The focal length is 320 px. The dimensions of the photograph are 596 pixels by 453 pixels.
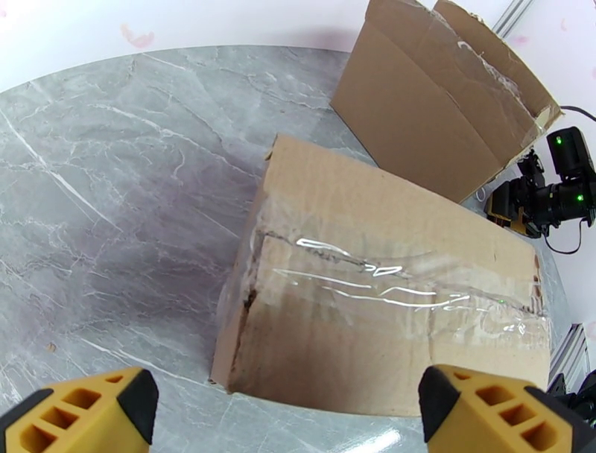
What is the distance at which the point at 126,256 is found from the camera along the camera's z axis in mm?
268

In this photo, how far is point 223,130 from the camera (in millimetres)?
364

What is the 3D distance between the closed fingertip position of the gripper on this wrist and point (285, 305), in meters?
0.041

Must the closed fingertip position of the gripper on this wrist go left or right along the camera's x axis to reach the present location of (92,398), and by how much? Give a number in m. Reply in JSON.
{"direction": "left", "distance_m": 0.061}

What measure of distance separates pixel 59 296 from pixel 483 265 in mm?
349

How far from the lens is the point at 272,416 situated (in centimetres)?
24.6

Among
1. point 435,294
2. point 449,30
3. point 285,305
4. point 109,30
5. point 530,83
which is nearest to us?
point 285,305

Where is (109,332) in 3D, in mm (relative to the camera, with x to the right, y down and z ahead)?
(-161, 89, 234)

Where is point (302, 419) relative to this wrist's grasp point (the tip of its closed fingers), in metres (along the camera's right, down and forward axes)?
(0.008, 0.123, 0.160)

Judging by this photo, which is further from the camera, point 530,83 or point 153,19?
point 153,19

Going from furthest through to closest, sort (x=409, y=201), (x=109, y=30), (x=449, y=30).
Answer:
1. (x=109, y=30)
2. (x=449, y=30)
3. (x=409, y=201)

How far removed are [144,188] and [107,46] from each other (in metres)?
0.276

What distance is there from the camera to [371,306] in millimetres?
138

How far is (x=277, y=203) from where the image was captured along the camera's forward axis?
0.481 feet

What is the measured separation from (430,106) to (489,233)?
0.567 ft

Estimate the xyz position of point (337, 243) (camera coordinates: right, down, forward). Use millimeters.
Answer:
(22, 5, 147)

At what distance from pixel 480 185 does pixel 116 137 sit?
1.359 feet

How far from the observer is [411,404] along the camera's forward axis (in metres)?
0.123

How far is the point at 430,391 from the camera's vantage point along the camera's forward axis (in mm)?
83

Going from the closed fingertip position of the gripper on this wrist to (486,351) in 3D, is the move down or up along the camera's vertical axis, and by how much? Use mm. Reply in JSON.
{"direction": "down", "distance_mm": 21}

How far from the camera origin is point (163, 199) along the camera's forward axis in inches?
11.97

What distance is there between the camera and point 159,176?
314mm

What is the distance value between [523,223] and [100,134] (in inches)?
23.75

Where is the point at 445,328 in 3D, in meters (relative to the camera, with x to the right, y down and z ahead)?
(0.081, 0.050, 0.145)

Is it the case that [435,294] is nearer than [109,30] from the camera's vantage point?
Yes

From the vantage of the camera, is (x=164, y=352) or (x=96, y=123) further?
(x=96, y=123)

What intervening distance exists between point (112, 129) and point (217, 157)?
142 millimetres
